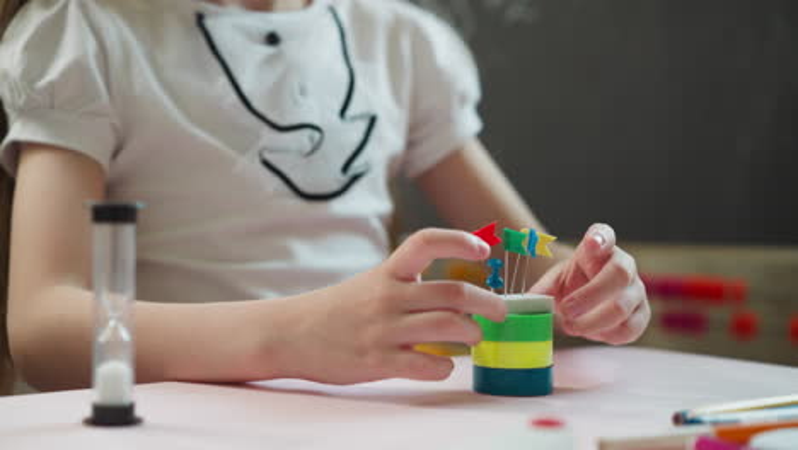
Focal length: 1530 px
Work out how far the blue ring located at x=514, y=380 is from the camera's viewpoint.
82 cm
What is the Euclidean distance between the green ring located at x=519, y=328 and the surface at x=302, y=121?
33 cm
What's the depth of the green ring located at x=519, y=328 in this frame?
81 cm
what is distance of the yellow ring located at x=514, y=355 to the camera
81 cm
Estimate, in the real 3D scene, the distance from the surface at x=50, y=57 to the yellow ring located at x=514, y=355.
38 cm
